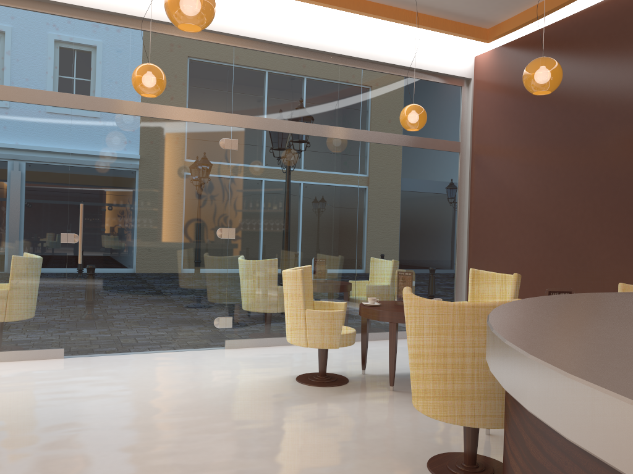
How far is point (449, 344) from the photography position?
280cm

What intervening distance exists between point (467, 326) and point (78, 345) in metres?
4.25

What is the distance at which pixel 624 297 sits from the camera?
211cm

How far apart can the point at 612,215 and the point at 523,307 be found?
4.42 meters

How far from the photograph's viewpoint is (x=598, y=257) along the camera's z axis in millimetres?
5554

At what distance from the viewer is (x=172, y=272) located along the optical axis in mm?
5892

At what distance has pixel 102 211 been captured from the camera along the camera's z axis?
220 inches

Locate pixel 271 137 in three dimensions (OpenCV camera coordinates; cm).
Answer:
(-53, -115, 634)

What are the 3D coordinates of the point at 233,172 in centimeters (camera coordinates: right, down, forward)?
(-93, -73, 616)

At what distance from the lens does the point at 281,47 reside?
6361 mm

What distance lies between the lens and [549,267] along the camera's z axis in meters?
6.16

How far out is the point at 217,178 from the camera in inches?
239

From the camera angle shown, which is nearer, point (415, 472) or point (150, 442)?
point (415, 472)

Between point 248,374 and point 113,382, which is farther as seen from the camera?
point 248,374

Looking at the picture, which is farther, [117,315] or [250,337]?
[250,337]

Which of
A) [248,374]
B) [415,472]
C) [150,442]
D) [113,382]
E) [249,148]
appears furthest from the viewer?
[249,148]

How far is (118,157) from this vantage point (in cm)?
565

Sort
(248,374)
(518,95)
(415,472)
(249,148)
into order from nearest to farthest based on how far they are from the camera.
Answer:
(415,472)
(248,374)
(249,148)
(518,95)

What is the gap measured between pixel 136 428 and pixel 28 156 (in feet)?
10.2

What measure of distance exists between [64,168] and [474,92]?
5192 mm

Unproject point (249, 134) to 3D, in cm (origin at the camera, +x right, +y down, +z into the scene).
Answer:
(-76, -117, 623)

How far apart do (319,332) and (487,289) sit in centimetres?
197

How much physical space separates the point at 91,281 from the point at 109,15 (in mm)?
2714
